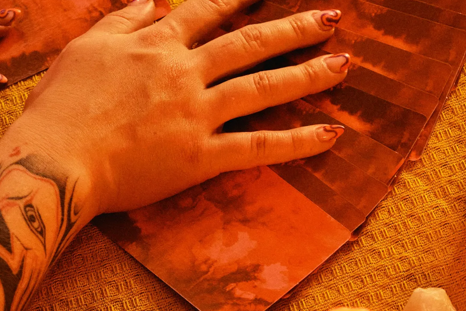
In this picture, how far from the camera is the single card on table at pixel 229,241? In centimetres, please. No need to be exact. Reply in plain English.
Answer: The single card on table at pixel 229,241 has a depth from the camera of 48 centimeters.
